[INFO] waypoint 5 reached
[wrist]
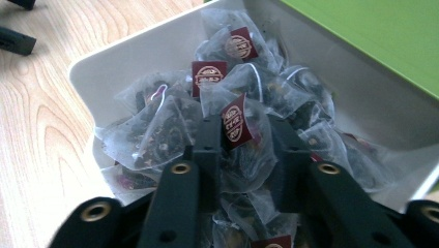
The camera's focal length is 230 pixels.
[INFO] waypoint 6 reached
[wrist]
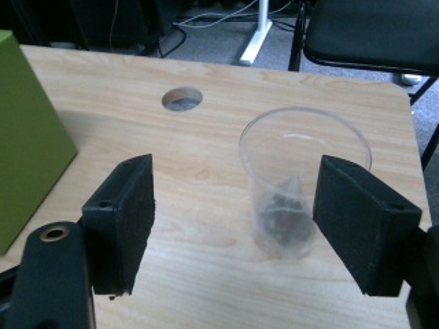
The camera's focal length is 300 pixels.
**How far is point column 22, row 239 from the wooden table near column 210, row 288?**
16.3 cm

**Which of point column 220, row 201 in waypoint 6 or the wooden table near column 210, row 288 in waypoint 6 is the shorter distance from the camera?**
the wooden table near column 210, row 288 in waypoint 6

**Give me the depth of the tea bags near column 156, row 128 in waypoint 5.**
10.6 cm

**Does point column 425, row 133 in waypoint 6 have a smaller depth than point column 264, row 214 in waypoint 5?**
no

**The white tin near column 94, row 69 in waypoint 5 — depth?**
11.4 cm

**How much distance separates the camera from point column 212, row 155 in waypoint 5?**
7.2 cm

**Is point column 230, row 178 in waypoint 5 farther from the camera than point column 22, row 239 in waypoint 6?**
no

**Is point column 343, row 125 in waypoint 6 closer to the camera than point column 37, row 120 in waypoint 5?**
yes

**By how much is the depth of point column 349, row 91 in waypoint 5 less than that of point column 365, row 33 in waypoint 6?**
65.2 cm

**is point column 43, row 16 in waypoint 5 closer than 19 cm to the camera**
no

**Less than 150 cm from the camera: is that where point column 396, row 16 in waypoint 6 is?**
yes

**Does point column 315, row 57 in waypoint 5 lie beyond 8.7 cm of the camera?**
yes

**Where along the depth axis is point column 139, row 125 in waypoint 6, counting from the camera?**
33.2 cm

